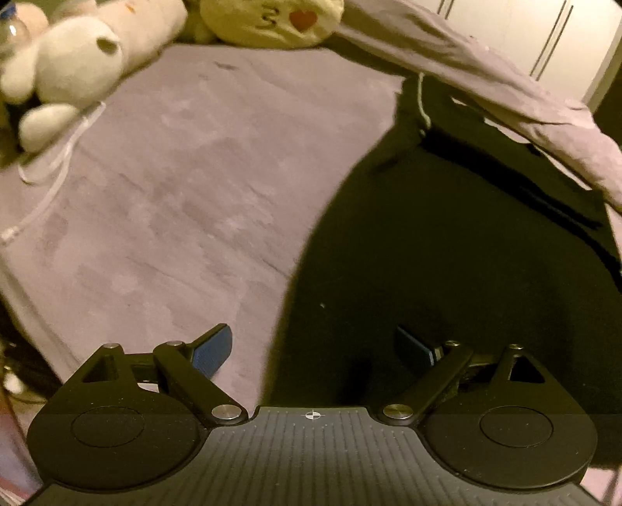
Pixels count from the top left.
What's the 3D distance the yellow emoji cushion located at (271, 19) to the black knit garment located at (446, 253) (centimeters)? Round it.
Just about 57 cm.

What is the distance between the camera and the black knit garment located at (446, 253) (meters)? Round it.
Maybe 0.22 m.

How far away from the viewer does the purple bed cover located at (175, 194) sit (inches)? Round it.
Approximately 9 in.

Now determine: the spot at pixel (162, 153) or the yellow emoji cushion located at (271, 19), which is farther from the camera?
The yellow emoji cushion located at (271, 19) is farther.

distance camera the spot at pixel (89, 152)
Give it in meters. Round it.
It's 0.23 m away.

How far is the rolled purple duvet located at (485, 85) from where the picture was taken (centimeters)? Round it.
The camera is 49 cm from the rolled purple duvet located at (485, 85).

